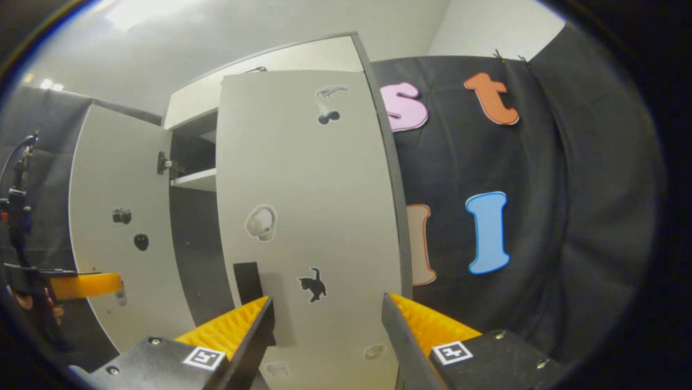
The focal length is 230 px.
Q1. Given point [458, 76] and point [195, 167], return the one closer to the camera.
A1. point [195, 167]

Q2. From where the camera sits, does point [155, 222] lie nearer than point [483, 289]? True or false?
A2. True

Q3. Tell me the distance between the camera and point [425, 213]. Measure in metres. Just the number.
A3. 0.737

Q4. From where this photo was taken, how far away is point [427, 168]? Measure in metres. Just the number.
A4. 0.750

Q5. What is the depth value of point [430, 168]? Measure in metres. Just the number.
A5. 0.748

Q6. Length of the straight line joining point [425, 213] and point [430, 168]? Measure in metres. Just the number.
A6. 0.178

